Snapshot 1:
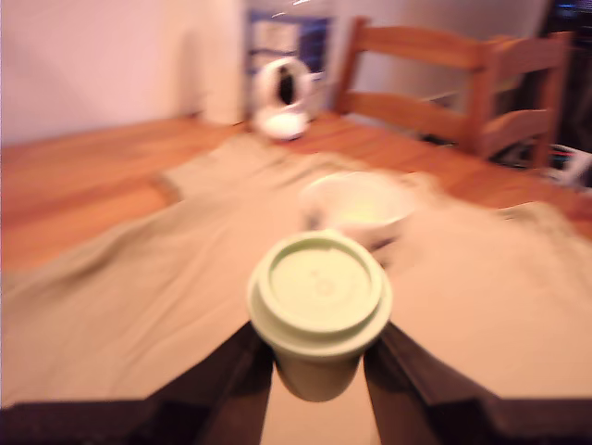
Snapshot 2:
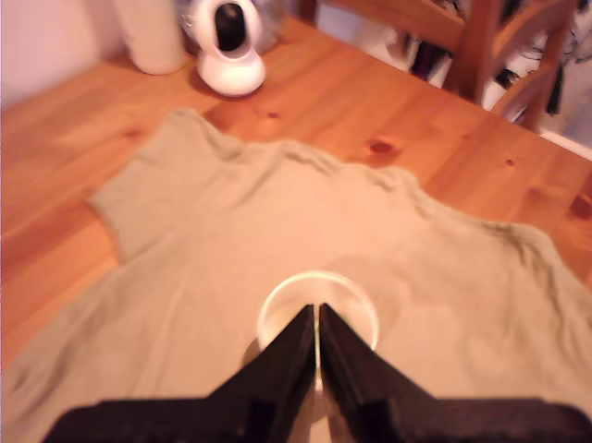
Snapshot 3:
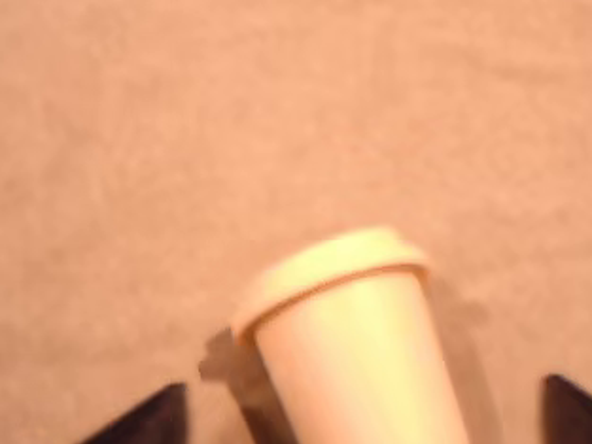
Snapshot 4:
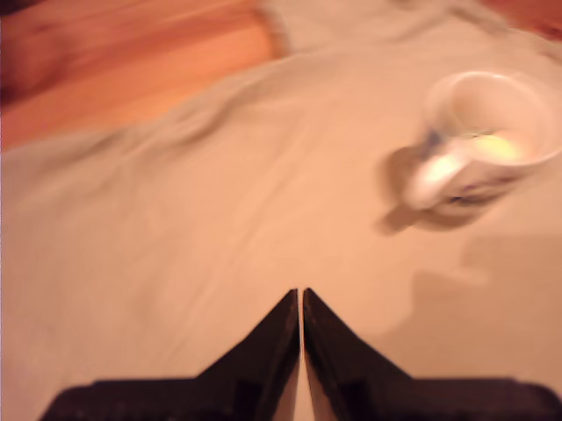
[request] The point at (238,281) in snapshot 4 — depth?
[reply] 0.275 metres
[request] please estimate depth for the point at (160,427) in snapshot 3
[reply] 0.113 metres
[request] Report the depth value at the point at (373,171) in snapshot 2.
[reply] 0.455 metres
